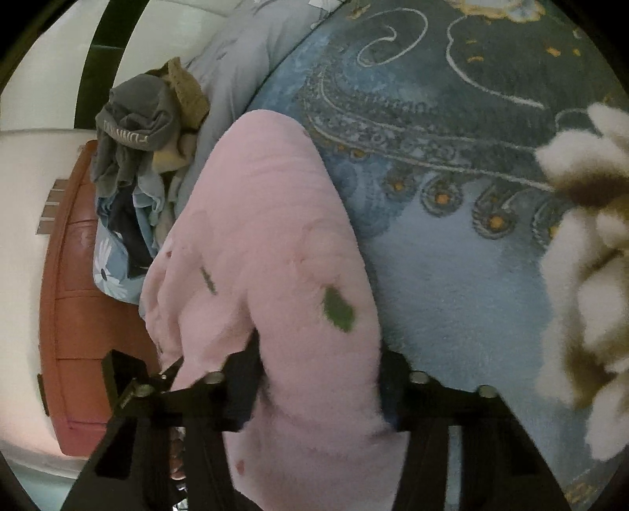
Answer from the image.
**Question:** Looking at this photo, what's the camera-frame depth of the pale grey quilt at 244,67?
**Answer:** 9.2 inches, roughly.

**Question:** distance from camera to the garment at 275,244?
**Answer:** The garment at 275,244 sits about 4.2 inches away.

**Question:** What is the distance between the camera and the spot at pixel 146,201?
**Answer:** About 15.1 inches.

